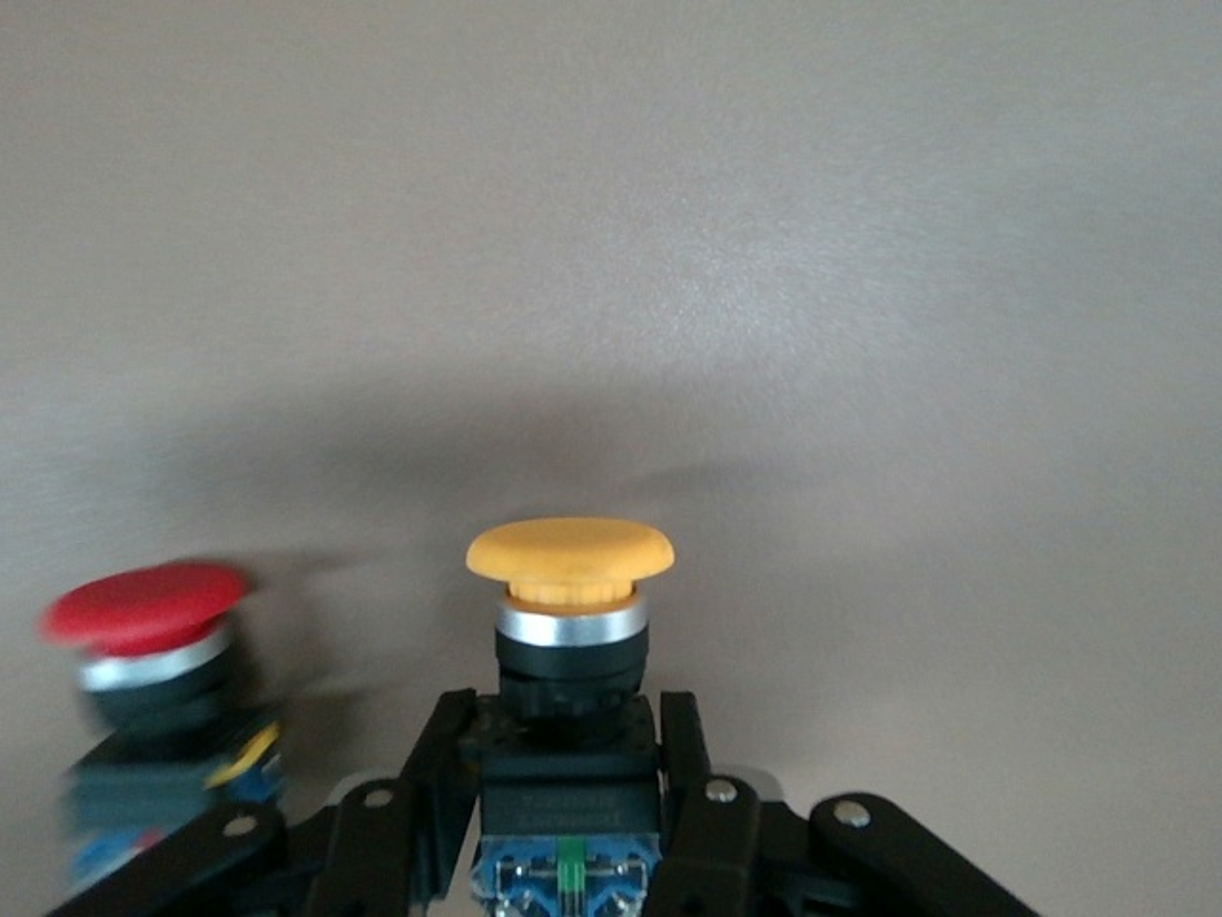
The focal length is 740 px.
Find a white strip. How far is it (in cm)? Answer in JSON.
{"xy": [107, 673], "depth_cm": 15.9}
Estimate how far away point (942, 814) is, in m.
0.194
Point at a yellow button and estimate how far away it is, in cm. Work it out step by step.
Location: (575, 564)
Edges: (468, 565), (669, 565)
Apparent span = 669 - 468 = 201 px
Actual span ≈ 3.8 cm
Depth = focal length * actual span / apparent span = 740 * 3.8 / 201 = 14.0 cm
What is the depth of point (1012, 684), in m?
0.190
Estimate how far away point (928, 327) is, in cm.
17.9
